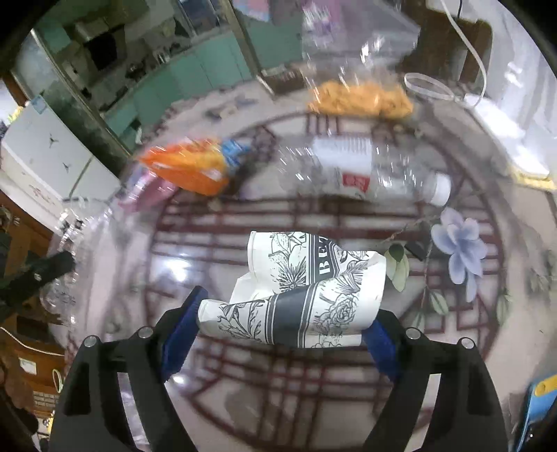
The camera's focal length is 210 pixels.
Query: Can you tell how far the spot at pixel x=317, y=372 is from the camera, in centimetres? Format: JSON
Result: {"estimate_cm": 14.5}
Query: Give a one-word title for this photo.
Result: Grasping
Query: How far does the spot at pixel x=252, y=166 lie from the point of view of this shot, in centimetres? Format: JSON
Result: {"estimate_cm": 26.9}
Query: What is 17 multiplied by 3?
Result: 51
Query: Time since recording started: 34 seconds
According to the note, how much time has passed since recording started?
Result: 34 seconds
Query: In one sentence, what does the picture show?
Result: A black gripper holds a crumpled, patterned white item above a table scattered with a plastic bottle and wrappers.
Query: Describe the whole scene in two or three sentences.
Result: A black two-fingered gripper reaches over a dark, wood-patterned surface with printed flowers and holds a crumpled white item with black line drawings. Behind it lie a clear plastic bottle on its side, an orange wrapper and other packaging. The background is blurry, with a teal area at the top left.
